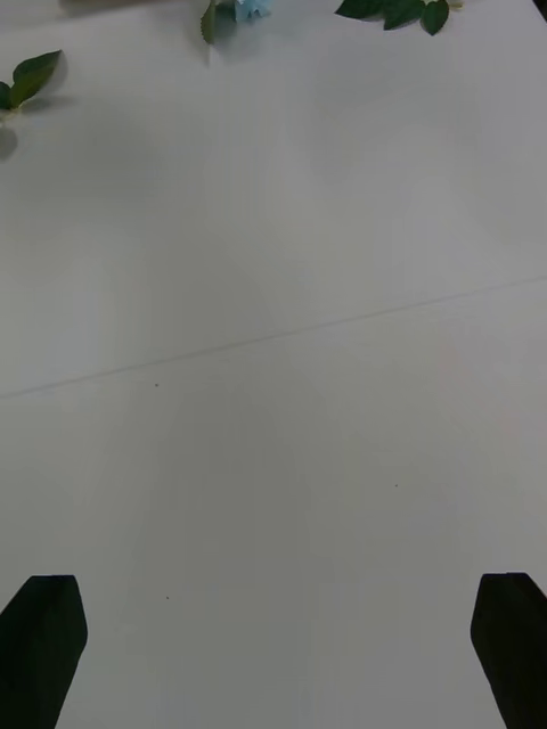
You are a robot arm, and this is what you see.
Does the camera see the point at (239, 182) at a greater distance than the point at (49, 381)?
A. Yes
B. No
A.
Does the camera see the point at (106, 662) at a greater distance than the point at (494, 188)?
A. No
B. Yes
A.
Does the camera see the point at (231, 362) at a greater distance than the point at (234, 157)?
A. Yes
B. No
B.
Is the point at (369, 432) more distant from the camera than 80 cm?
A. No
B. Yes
A.
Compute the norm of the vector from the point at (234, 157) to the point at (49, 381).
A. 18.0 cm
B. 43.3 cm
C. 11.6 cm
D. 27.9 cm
D.
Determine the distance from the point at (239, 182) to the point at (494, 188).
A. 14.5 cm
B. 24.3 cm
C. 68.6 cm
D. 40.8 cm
B.
